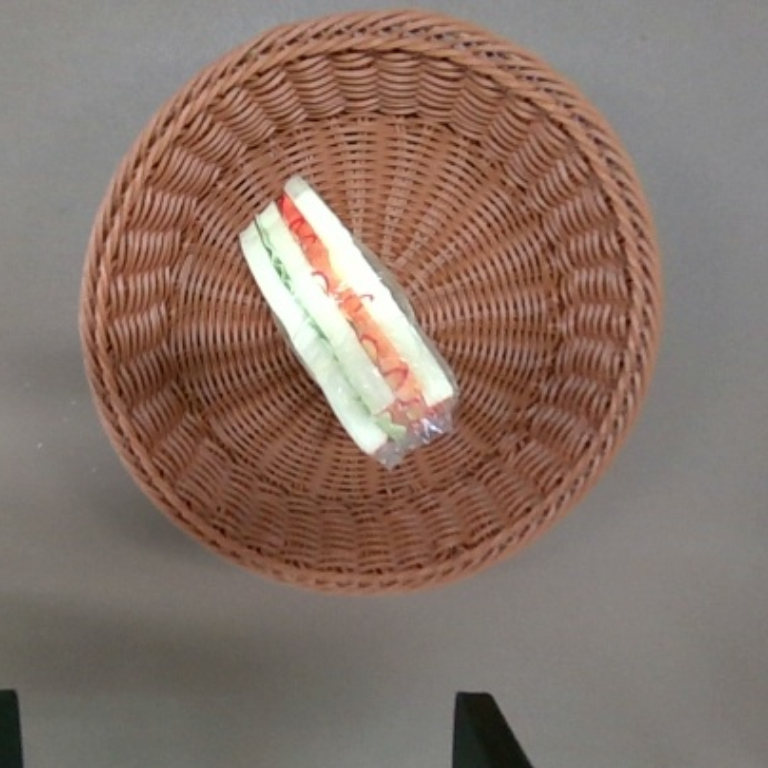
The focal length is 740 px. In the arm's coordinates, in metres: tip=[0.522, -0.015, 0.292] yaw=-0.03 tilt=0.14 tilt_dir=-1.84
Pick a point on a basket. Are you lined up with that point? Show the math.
Basket: at (521, 457)
Spot straight below the gripper: (289, 413)
Gap right in the image ≈ 0.134 m
Gap up in the image ≈ -0.024 m
Image right, in the arm's axes = (cos(yaw), sin(yaw)) = (cos(-0.03), sin(-0.03)) = (1.000, -0.030)
Image up, in the arm's axes = (-sin(yaw), cos(yaw)) = (0.030, 1.000)
Move = gap right × image right + gap up × image up = 0.134 × (1.000, -0.030) + (-0.024) × (0.030, 1.000) = (0.133, -0.028) m
Target = tip + move = (0.522, -0.015) + (0.133, -0.028) = (0.655, -0.043) m
Distance to move = √(0.133² + (-0.028)²) = 0.136 m
Lined up (within 0.02 m)? 0.136 ≥ 0.02, so no
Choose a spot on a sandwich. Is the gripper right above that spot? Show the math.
Sandwich: at (346, 320)
Spot straight below the gripper: (289, 413)
Gap right in the image ≈ 0.030 m
Gap up in the image ≈ 0.062 m
Image right, in the arm's axes = (cos(yaw), sin(yaw)) = (cos(-0.03), sin(-0.03)) = (1.000, -0.030)
Image up, in the arm's axes = (-sin(yaw), cos(yaw)) = (0.030, 1.000)
Move = gap right × image right + gap up × image up = 0.030 × (1.000, -0.030) + 0.062 × (0.030, 1.000) = (0.032, 0.061) m
Target = tip + move = (0.522, -0.015) + (0.032, 0.061) = (0.554, 0.046) m
Distance to move = √(0.032² + 0.061²) = 0.069 m
Lined up (within 0.02 m)? 0.069 ≥ 0.02, so no
